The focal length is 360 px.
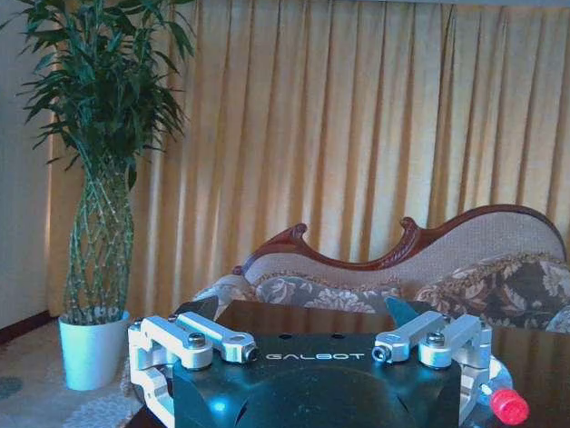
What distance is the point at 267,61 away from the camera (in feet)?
7.872

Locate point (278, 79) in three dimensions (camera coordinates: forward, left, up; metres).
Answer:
(2.399, 0.046, 0.899)

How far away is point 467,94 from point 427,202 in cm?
75.8

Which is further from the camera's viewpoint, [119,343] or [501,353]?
[119,343]

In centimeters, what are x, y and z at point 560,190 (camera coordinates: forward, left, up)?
(231.7, -180.1, 15.4)

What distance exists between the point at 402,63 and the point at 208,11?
1.342m

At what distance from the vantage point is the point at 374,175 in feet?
7.804

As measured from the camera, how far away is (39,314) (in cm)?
246.2

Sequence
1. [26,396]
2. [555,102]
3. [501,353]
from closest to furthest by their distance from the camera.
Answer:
[501,353]
[26,396]
[555,102]

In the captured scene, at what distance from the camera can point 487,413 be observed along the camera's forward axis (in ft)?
1.332

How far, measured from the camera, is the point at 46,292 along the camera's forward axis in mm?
2529

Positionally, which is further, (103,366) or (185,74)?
(185,74)

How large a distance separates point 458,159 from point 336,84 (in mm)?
948

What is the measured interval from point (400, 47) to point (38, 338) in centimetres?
300.4

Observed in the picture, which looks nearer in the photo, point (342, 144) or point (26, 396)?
point (26, 396)

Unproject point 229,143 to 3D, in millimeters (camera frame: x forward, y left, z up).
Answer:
(2435, 380, 481)

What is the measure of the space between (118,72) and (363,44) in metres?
1.528

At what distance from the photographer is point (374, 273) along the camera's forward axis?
6.028ft

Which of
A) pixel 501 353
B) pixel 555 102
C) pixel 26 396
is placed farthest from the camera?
pixel 555 102

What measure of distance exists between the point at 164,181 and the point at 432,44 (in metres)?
1.993

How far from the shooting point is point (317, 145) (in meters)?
2.393

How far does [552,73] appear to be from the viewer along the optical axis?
7.544ft

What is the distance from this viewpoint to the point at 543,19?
2.297 m
